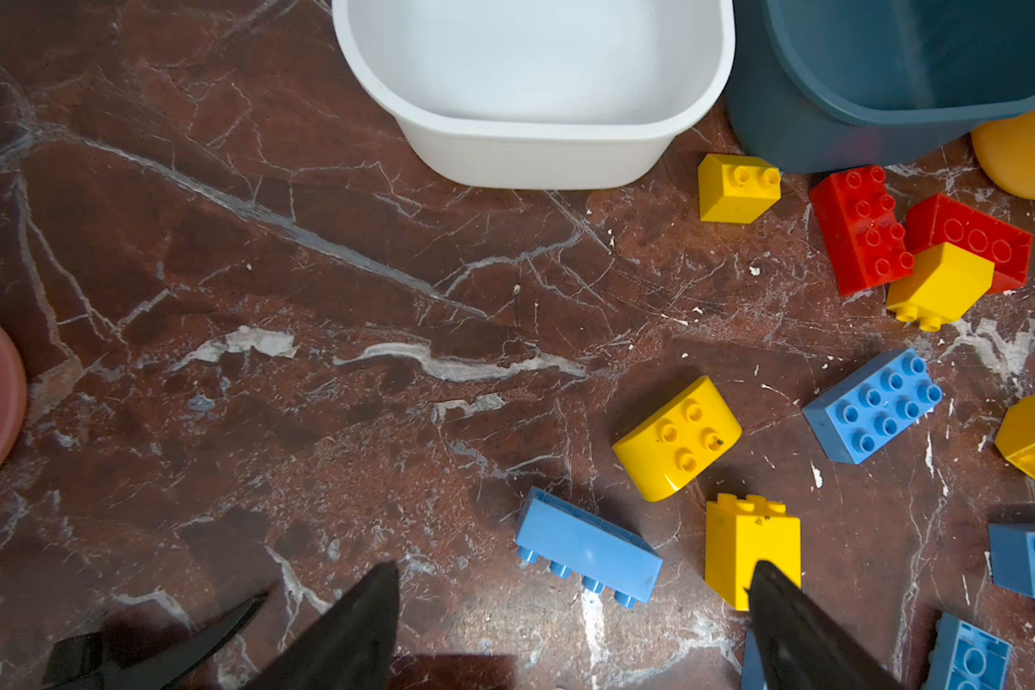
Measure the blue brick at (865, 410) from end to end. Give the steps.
True span ≈ 6.5 cm
Edges: (820, 443), (925, 369)
Span in the image = √((925 - 820)² + (443 - 369)²) = 128 px
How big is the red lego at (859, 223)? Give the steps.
True span ≈ 6.2 cm
Edges: (843, 172), (880, 285)
Span in the image = √((880 - 843)² + (285 - 172)²) = 119 px
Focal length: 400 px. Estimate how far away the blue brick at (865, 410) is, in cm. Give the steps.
Distance = focal length · true span / span in the image = 400 · 6.5 / 128 = 20.3 cm
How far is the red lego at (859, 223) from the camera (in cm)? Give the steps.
Distance = focal length · true span / span in the image = 400 · 6.2 / 119 = 20.8 cm
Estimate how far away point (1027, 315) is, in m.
0.26
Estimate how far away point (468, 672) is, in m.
0.19
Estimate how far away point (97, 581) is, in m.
0.18
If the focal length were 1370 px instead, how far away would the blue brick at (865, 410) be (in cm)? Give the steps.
Distance = focal length · true span / span in the image = 1370 · 6.5 / 128 = 69.6 cm
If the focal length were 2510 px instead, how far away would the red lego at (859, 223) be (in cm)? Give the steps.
Distance = focal length · true span / span in the image = 2510 · 6.2 / 119 = 130.8 cm
